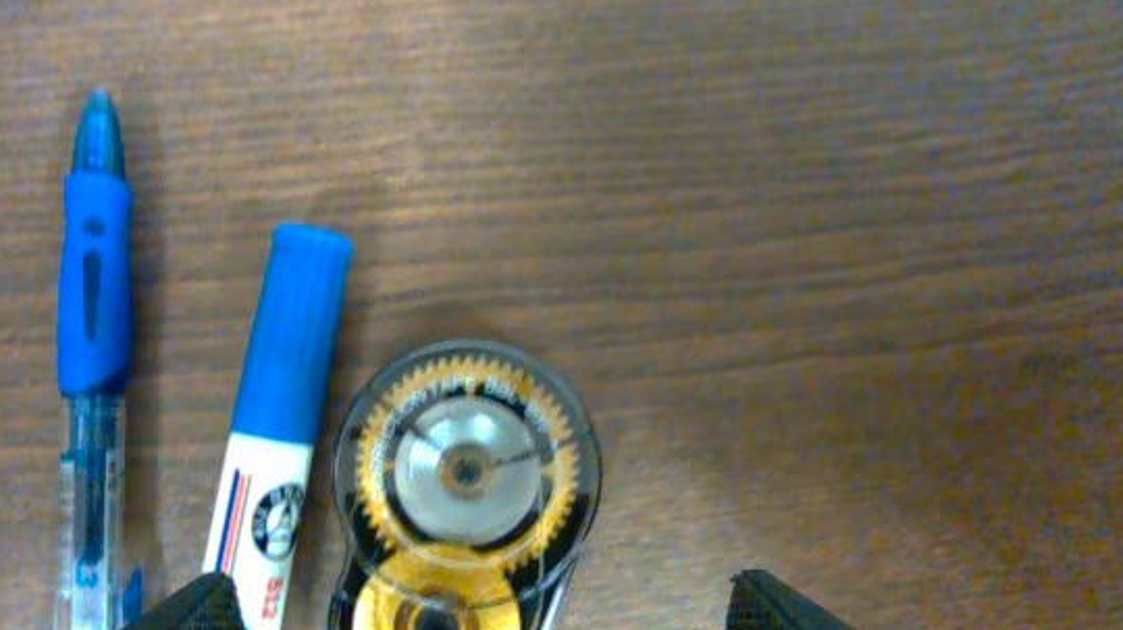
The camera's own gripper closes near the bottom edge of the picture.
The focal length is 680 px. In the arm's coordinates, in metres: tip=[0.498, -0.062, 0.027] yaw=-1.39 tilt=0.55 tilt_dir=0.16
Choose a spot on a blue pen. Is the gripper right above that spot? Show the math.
Blue pen: at (90, 300)
Where the gripper would land: (484, 572)
Error right in the picture ≈ -0.071 m
Error up in the picture ≈ 0.046 m
Picture right, in the arm's axes = (cos(yaw), sin(yaw)) = (cos(-1.39), sin(-1.39)) = (0.180, -0.984)
Picture up, in the arm's axes = (-sin(yaw), cos(yaw)) = (0.984, 0.180)
Move = error right * picture right + error up * picture up = -0.071 * (0.180, -0.984) + 0.046 * (0.984, 0.180) = (0.032, 0.078) m
Target = tip + move = (0.498, -0.062) + (0.032, 0.078) = (0.530, 0.016) m
Distance to move = sqrt(0.032^2 + 0.078^2) = 0.084 m
Lined up (within 0.02 m)? 0.084 >= 0.02, so no
